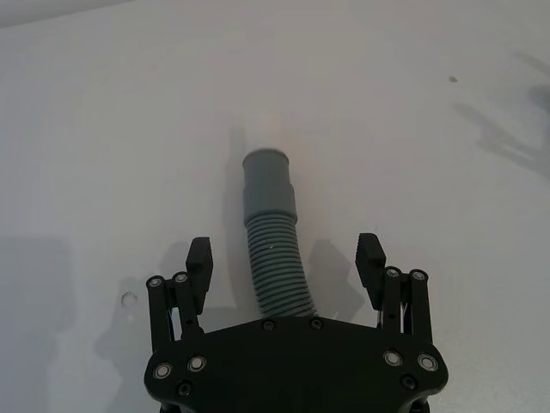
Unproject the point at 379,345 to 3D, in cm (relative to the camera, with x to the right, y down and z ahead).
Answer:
(3.3, 4.3, 10.6)

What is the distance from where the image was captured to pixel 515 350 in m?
0.175

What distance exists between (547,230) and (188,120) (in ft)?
0.812

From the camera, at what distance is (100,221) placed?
0.659ft

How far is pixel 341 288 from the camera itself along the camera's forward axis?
0.181 m

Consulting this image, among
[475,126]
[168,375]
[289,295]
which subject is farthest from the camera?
[475,126]

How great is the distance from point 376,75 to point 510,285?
168mm

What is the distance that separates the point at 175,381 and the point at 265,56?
0.780ft

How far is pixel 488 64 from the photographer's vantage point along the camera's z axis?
27.8 centimetres

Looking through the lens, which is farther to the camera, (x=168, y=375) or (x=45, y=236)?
(x=45, y=236)

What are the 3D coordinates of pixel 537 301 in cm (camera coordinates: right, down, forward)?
(15.0, 5.3, 19.1)

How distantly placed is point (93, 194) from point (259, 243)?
11.7 centimetres

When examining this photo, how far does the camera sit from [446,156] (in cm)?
22.7

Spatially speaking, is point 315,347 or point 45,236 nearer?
point 315,347

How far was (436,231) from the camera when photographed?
0.201m

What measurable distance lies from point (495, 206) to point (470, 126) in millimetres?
64

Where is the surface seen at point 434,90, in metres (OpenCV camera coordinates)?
(0.121, -0.089, 0.254)

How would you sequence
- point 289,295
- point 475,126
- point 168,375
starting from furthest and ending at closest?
point 475,126, point 289,295, point 168,375

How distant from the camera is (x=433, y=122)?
0.786 feet

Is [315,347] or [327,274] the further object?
[327,274]

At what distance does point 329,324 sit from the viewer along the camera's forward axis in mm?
113

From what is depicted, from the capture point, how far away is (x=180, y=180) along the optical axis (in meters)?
0.217

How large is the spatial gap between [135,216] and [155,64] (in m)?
0.127
